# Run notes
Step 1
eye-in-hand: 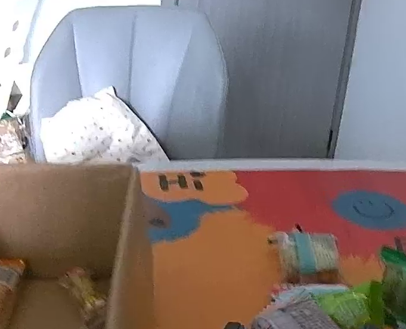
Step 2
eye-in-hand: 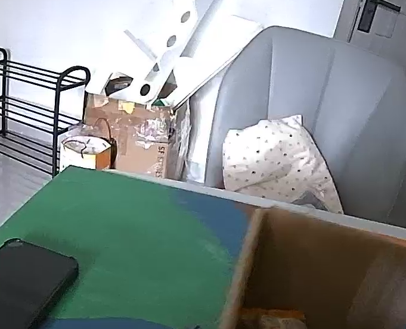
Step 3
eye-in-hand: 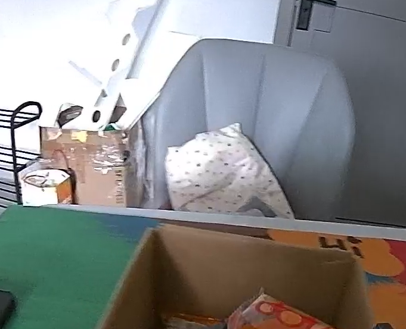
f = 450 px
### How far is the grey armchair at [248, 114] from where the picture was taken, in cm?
108.4 cm

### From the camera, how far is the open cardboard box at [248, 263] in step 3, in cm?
31.5 cm

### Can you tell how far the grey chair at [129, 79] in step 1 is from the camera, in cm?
106.8 cm

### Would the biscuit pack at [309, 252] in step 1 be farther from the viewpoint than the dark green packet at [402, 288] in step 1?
yes

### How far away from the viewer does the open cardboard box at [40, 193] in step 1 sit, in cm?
30.4 cm

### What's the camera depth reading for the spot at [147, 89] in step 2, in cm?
187.9 cm

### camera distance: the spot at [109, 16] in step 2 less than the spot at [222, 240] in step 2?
no

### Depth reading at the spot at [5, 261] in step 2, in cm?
33.9 cm

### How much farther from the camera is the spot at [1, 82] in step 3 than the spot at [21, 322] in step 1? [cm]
175.3 cm

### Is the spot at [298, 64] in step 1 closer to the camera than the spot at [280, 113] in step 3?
no

